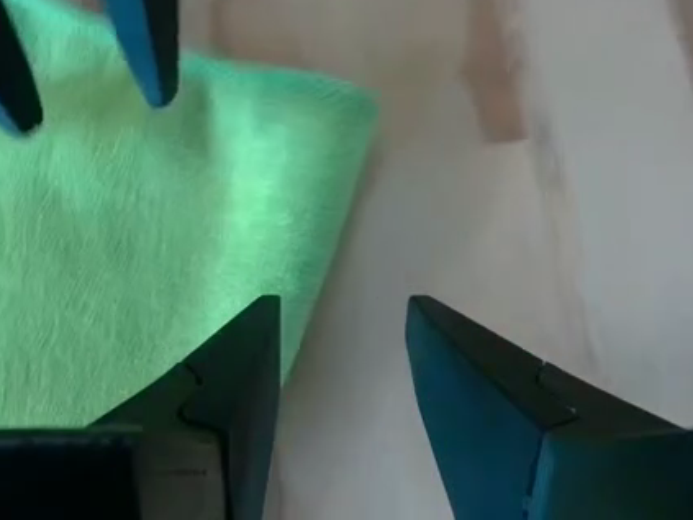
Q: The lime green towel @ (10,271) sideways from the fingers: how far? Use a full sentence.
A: The lateral offset of the lime green towel @ (10,271) from the gripper fingertips is 100 millimeters left.
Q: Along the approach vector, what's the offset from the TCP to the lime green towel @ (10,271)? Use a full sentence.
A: Measured along the approach axis, the fingertips are short of the lime green towel @ (10,271) by 51 millimeters.
